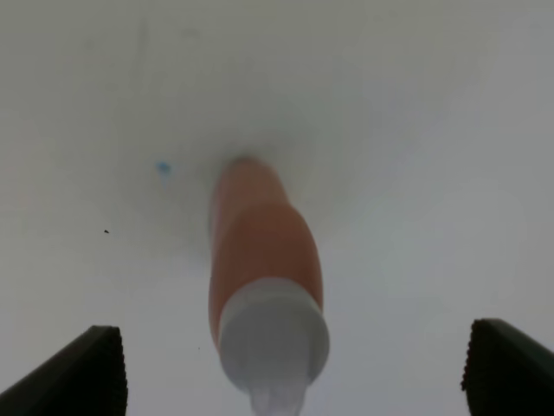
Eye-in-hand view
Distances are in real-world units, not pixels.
<question>Can you measure the point at (230, 30) to the point at (261, 393)?</question>
<answer>~0.14 meters</answer>
<question>Can you measure the point at (112, 116) to the point at (64, 79)?</question>
<answer>~0.02 meters</answer>
<question>Can you measure the point at (120, 383) to the point at (492, 196)?</question>
<answer>~0.19 meters</answer>
<question>Which one is more in the foreground, the point at (120, 383) or the point at (484, 291)?</question>
<answer>the point at (120, 383)</answer>
